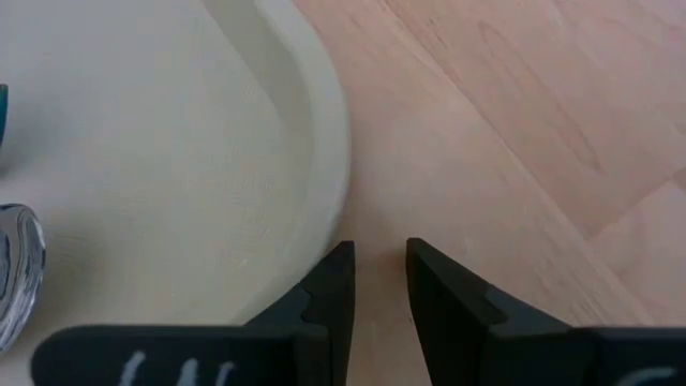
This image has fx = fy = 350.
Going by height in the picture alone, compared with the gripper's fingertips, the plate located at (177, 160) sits higher.
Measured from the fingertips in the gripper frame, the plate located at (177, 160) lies 2.8 inches left, 0.9 inches up and 1.0 inches forward.
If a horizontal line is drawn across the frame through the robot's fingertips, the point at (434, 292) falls below it.
